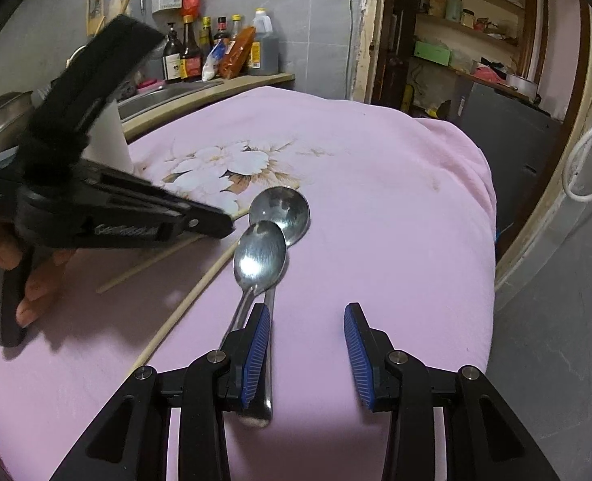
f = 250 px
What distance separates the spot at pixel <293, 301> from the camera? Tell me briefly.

Depth: 13.9 centimeters.

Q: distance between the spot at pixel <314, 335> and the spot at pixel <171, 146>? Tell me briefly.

Looks like 30.0 centimeters.

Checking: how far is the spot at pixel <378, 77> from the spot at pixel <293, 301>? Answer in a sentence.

I get 82.9 centimeters.

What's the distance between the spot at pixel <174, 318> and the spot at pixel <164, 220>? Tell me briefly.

Around 5.8 centimeters.

